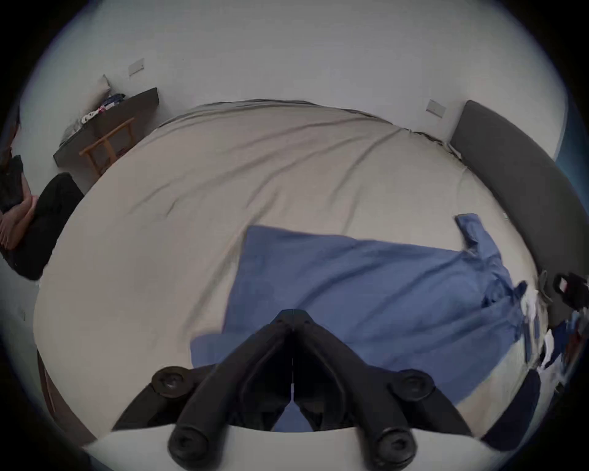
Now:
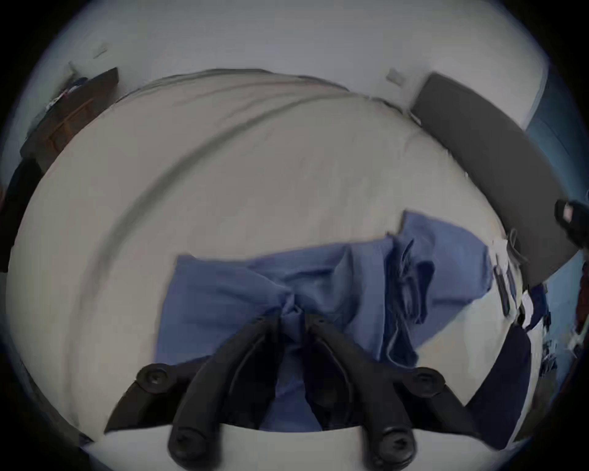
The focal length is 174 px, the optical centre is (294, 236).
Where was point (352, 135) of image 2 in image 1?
[419, 204]
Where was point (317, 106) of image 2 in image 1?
[381, 161]
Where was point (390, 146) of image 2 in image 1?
[447, 210]
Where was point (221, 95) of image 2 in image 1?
[285, 138]
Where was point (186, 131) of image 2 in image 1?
[264, 191]
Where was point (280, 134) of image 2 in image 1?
[363, 209]
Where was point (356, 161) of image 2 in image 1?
[427, 241]
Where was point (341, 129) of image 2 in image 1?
[409, 196]
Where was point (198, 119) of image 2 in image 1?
[272, 174]
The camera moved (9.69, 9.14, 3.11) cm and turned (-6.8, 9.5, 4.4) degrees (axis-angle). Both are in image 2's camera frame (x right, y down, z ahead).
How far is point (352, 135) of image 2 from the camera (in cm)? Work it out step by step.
In image 1: (419, 204)
Lens distortion: too large to triangulate
Depth ≈ 34.6 cm
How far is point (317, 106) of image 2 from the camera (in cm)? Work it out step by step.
In image 1: (381, 161)
Lens distortion: too large to triangulate
Depth ≈ 42.3 cm
